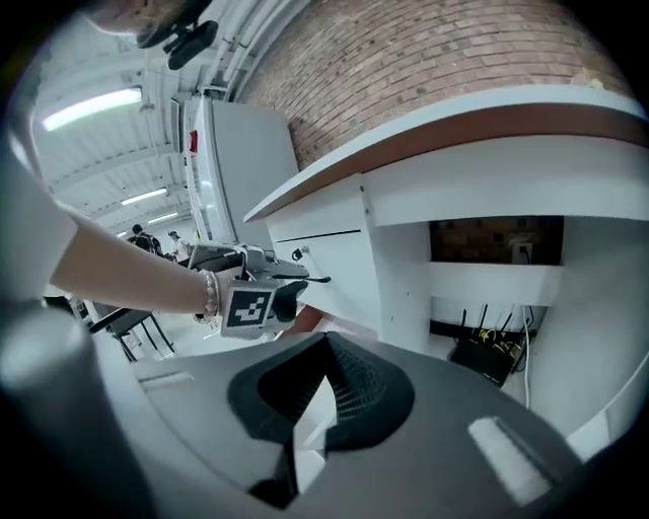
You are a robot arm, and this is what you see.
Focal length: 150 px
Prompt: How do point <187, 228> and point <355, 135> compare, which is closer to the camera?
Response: point <355, 135>

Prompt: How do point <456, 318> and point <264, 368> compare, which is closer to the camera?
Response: point <264, 368>

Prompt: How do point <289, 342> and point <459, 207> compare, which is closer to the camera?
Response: point <289, 342>

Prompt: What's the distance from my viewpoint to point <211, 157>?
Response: around 53.4 centimeters

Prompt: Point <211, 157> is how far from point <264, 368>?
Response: around 86.4 centimeters

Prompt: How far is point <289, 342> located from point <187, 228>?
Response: around 612.0 centimeters

